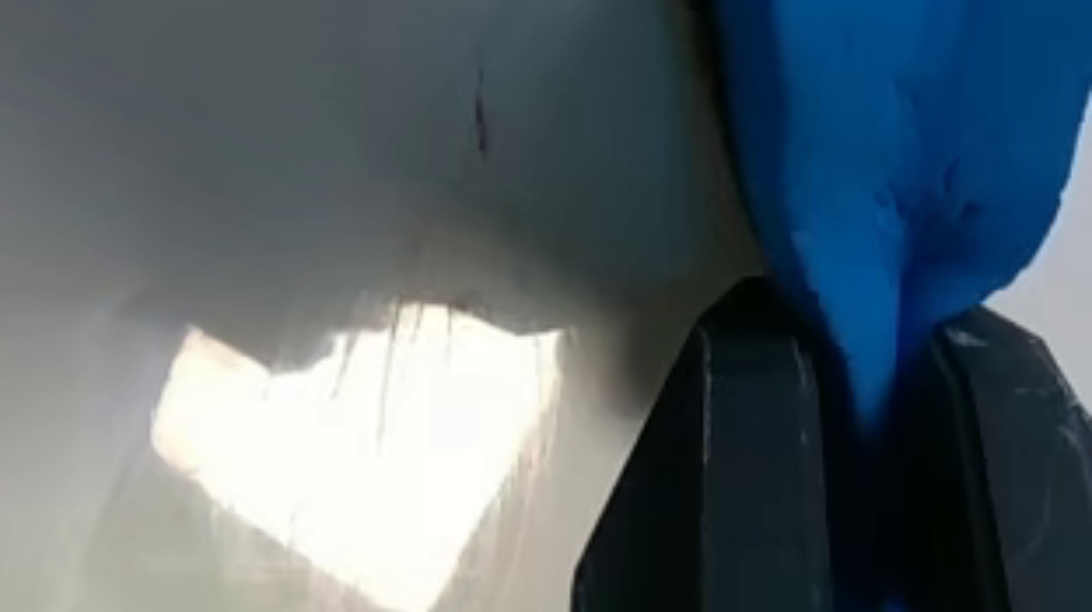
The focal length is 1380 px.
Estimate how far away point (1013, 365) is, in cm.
10.8
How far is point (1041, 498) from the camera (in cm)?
9.5
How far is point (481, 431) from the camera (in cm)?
13.5
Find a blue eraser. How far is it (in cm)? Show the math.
Position in the image: (918, 22)
Opposite edges: (729, 134), (1076, 134)
Apparent span = 1076 - 729 = 347 px
Actual span ≈ 2.9 cm
Depth = focal length × actual span / apparent span = 1380 × 2.9 / 347 = 11.5 cm
